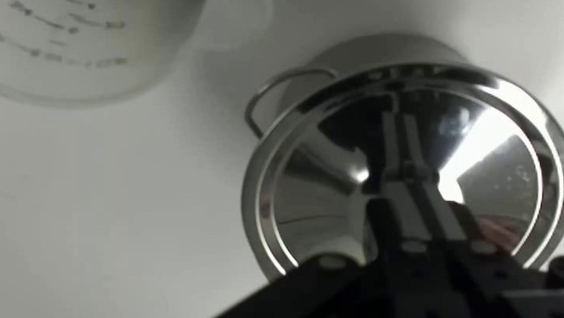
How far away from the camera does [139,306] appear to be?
0.334 meters

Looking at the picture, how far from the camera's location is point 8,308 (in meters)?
0.343

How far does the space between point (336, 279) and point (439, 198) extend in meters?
0.054

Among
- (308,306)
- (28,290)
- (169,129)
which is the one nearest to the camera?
(308,306)

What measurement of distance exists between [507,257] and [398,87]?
67 millimetres

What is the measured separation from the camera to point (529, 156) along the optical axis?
181 mm

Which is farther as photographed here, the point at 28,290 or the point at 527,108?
the point at 28,290

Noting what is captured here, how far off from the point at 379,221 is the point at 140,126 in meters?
0.143

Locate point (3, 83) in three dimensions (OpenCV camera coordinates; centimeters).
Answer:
(-6.8, -1.9, 14.4)

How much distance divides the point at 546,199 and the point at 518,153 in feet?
0.067

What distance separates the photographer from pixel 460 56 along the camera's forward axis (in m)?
0.229

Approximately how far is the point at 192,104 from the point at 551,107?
0.154 meters

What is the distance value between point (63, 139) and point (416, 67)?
0.554ft

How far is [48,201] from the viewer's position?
28.8cm

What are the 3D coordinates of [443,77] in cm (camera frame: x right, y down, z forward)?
(4.9, -2.5, 17.1)

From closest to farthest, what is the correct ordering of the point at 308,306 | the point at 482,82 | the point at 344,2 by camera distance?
the point at 308,306 → the point at 482,82 → the point at 344,2

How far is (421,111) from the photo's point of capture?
0.177 m

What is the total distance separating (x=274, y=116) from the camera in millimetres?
251

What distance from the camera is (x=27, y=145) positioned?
26.8cm

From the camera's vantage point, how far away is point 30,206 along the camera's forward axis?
0.954 ft

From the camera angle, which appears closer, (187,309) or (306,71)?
(306,71)

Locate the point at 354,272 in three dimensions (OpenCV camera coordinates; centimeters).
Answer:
(1.5, 2.3, 11.8)

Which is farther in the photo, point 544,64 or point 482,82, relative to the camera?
point 544,64
